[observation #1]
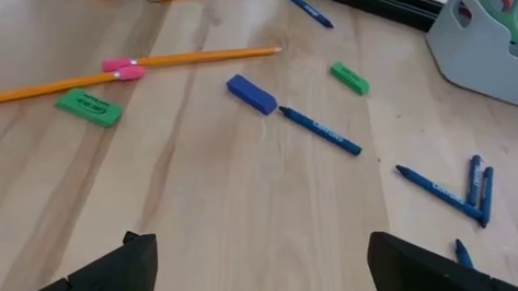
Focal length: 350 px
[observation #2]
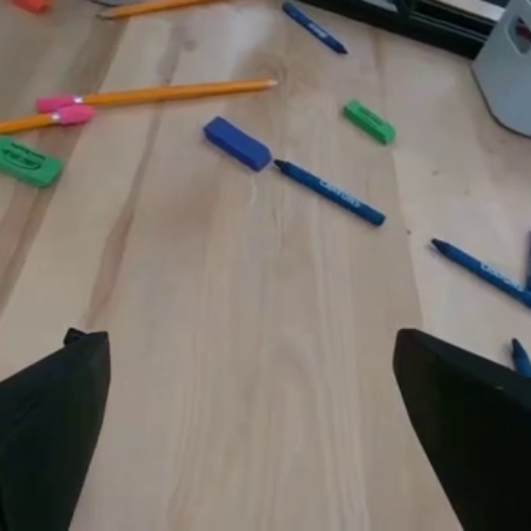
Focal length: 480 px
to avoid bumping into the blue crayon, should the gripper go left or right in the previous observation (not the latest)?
Left.

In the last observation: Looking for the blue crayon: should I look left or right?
Right.

